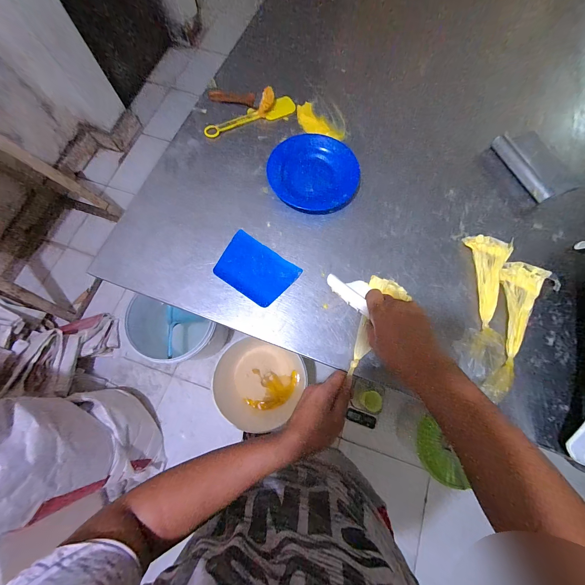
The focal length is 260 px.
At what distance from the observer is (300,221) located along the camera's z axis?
0.472 metres

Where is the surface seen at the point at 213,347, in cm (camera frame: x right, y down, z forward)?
(-36.6, 25.7, 121.6)

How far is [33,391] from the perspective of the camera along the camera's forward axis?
914mm

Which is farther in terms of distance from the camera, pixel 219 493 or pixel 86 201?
pixel 86 201

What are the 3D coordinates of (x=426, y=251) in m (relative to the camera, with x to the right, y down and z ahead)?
(0.236, -0.072, 0.459)

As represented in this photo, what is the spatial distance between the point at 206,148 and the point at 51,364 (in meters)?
1.031

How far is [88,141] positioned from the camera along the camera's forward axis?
1.479 metres

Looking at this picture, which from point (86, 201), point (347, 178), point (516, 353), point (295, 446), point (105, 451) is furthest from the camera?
point (86, 201)

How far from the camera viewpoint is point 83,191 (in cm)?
124.1

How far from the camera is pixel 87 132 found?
1.452 metres

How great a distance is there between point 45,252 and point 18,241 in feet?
0.556

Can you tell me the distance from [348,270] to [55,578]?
0.445 metres

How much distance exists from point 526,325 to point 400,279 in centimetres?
20.4

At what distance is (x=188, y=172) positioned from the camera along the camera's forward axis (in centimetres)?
49.5

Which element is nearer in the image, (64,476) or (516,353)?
(516,353)

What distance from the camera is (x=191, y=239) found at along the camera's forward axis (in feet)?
1.463

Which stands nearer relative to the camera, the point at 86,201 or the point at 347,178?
the point at 347,178

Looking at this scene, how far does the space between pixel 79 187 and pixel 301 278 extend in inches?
53.22

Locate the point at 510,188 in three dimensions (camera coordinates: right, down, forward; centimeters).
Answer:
(41.7, -19.9, 50.1)

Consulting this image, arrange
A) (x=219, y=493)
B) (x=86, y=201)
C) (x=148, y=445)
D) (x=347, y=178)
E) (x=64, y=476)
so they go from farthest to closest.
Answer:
(x=86, y=201), (x=148, y=445), (x=64, y=476), (x=347, y=178), (x=219, y=493)

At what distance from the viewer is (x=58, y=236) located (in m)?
1.294

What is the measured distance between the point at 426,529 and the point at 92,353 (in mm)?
1552

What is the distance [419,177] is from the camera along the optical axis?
508mm
